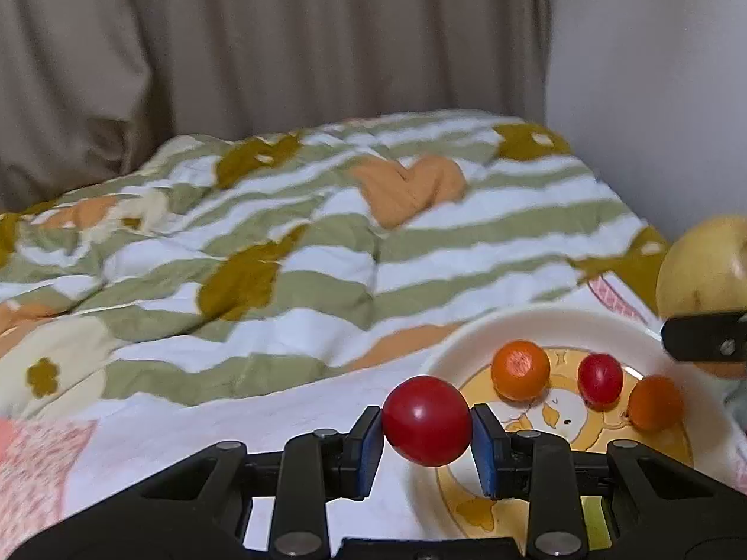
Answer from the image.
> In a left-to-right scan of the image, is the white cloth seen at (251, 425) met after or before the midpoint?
before
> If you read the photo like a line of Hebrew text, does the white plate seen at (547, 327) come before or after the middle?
before
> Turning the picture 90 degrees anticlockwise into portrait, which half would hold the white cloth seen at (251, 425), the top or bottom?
bottom
